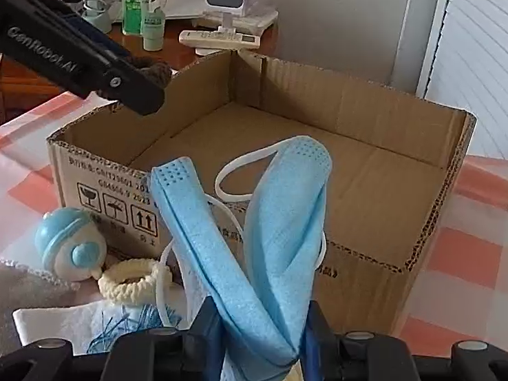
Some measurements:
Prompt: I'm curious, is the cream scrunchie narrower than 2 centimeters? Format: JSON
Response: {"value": false}

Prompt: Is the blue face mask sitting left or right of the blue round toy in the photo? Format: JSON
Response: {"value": "right"}

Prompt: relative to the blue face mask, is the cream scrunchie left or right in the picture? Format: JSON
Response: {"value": "left"}

